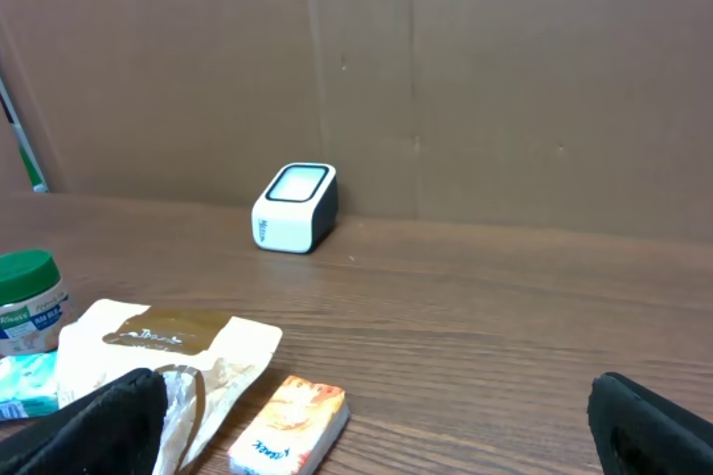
1. Where is the teal packet vertically relative to where my hand is pointing, in the wrist camera image, in millimeters?
172 down
2. Estimate how far the Knorr jar sits to the left or right of the gripper tips. Give it in millimeters.
325 left
3. Would you say the teal packet is left or right of the gripper?
left
4. How much farther forward along the gripper's pointing direction is the Knorr jar than the fingertips, in millimeters?
241
